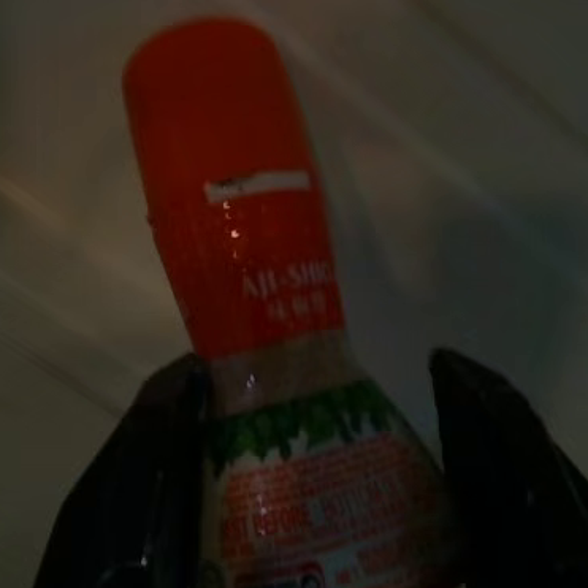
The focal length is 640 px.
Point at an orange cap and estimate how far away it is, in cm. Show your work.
Position in the image: (233, 192)
Edge pixels: (148, 202), (315, 164)
Apparent span = √((315 − 148)² + (202 − 164)²) = 171 px
Physical span ≈ 2.8 cm
Distance = focal length × physical span / apparent span = 640 × 2.8 / 171 = 10.5 cm
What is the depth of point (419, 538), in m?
0.081
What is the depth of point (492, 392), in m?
0.085
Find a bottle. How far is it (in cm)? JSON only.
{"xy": [328, 541], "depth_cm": 7.7}
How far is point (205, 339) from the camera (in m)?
0.095
